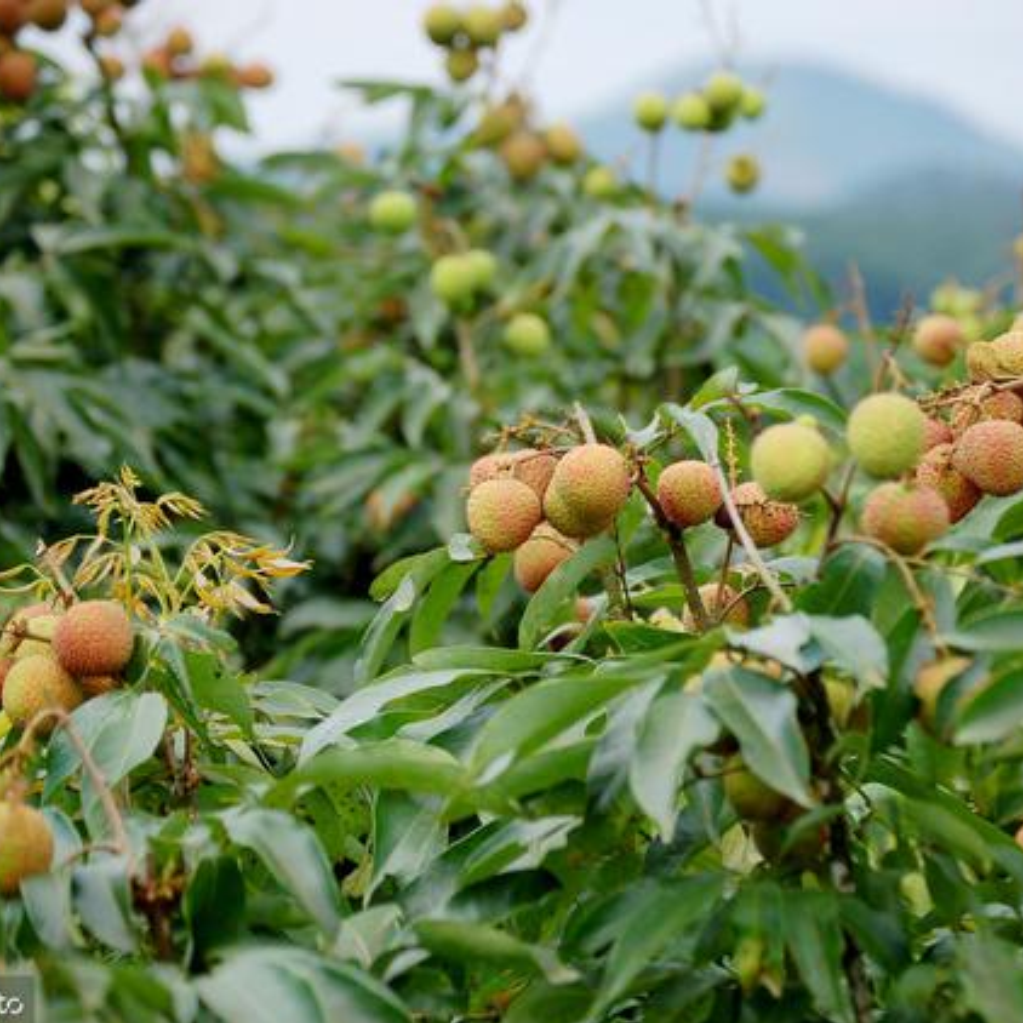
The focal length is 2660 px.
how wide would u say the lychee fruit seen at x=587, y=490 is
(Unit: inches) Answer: 1.1
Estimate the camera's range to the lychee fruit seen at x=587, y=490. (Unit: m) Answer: 1.029
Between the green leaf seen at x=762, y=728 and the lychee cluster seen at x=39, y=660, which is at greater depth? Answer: lychee cluster
